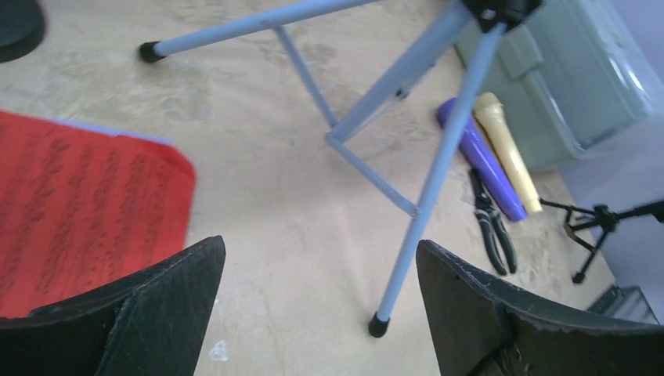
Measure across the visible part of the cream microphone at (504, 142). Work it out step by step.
Real span ~ 23.1 cm
Opposite edges: (481, 96), (538, 210)
Apparent span = sqrt((538 - 481)**2 + (210 - 96)**2) = 127 px
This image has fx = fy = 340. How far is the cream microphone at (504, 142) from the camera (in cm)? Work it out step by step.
Depth = focal length * real span / apparent span = 340 * 23.1 / 127 = 61.8 cm
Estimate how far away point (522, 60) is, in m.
0.582
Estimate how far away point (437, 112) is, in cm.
59.0
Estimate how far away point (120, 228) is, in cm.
28.3
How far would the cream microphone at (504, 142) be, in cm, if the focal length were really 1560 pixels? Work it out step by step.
Depth = focal length * real span / apparent span = 1560 * 23.1 / 127 = 283.7 cm
